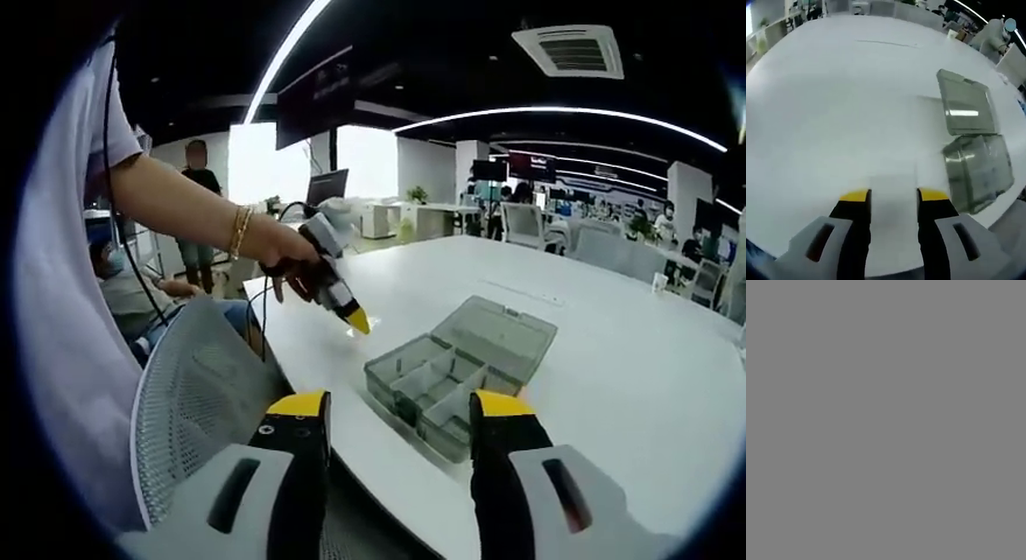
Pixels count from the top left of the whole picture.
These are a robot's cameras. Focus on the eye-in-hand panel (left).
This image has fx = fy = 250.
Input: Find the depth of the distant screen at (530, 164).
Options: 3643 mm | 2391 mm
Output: 2391 mm
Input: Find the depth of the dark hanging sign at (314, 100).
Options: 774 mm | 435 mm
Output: 774 mm
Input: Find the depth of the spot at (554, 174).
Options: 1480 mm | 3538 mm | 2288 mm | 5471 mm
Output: 2288 mm
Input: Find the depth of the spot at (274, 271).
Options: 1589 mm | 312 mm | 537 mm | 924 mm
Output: 312 mm
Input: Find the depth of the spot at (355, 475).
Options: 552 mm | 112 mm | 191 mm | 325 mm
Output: 191 mm
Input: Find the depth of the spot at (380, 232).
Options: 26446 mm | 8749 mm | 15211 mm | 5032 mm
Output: 5032 mm
